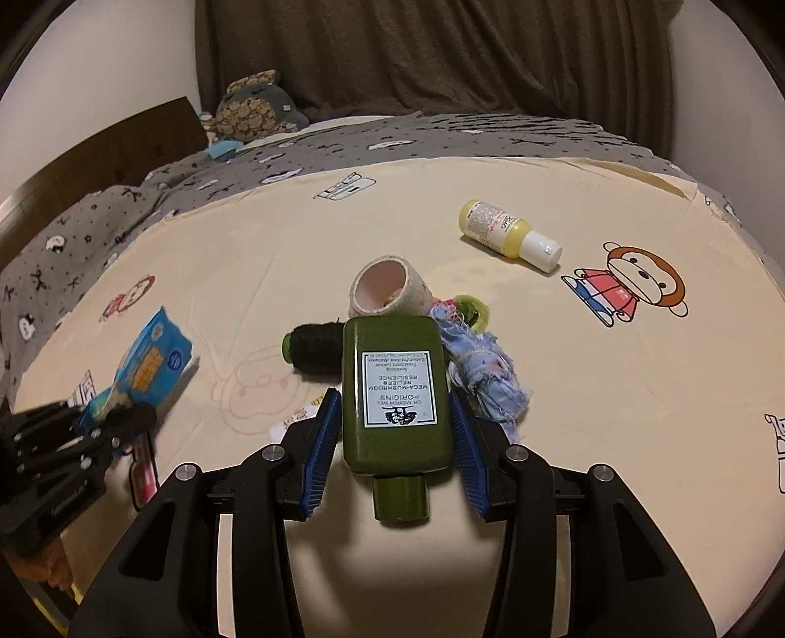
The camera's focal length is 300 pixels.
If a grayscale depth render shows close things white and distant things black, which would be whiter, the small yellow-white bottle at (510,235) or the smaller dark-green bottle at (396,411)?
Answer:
The smaller dark-green bottle
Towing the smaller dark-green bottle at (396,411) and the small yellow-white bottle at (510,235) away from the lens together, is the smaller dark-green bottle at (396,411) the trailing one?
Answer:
Yes
